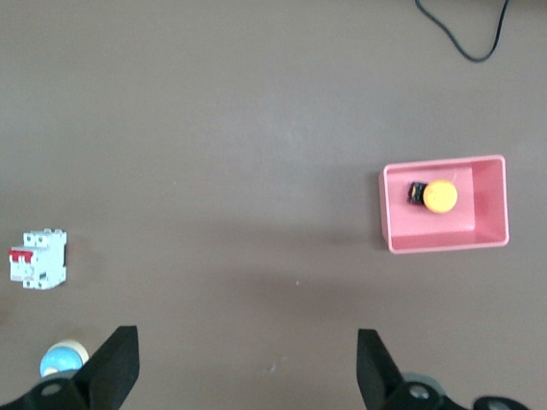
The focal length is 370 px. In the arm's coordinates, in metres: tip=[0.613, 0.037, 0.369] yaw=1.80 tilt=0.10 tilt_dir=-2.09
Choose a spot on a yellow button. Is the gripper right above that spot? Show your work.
Yellow button: pixel (439, 193)
Going straight down, the gripper lands at: (286, 232)
Offset right in the image ~ 0.184 m
Offset up in the image ~ 0.055 m
Image right, in the arm's axes = (cos(yaw), sin(yaw)) = (cos(1.80), sin(1.80)) = (-0.227, 0.974)
Image up, in the arm's axes = (-sin(yaw), cos(yaw)) = (-0.974, -0.227)
Move = offset right * image right + offset up * image up = 0.184 * (-0.227, 0.974) + 0.055 * (-0.974, -0.227) = (-0.095, 0.167) m
Goal = tip + move = (0.613, 0.037) + (-0.095, 0.167) = (0.518, 0.204) m
Distance to move = sqrt((-0.095)**2 + 0.167**2) = 0.192 m
Lined up (within 0.02 m)? 0.192 >= 0.02, so no
